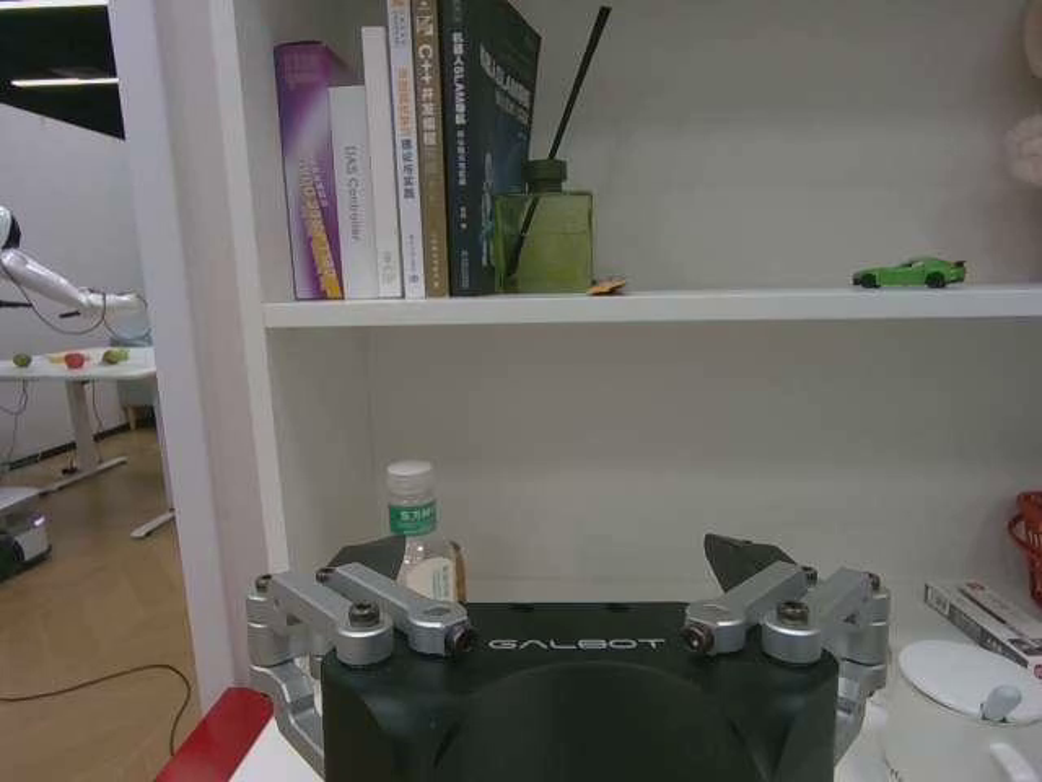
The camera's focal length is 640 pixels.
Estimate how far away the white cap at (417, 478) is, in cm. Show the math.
Actual size ≈ 3.8 cm
Endpoints: (388, 478), (433, 478)
Size in pixels = 433 − 388 = 45 px
Distance = focal length × actual size ÷ size in pixels = 640 × 3.8 ÷ 45 = 54.0 cm
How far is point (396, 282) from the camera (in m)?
0.530
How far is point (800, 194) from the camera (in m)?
0.665
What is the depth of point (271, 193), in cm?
50.3
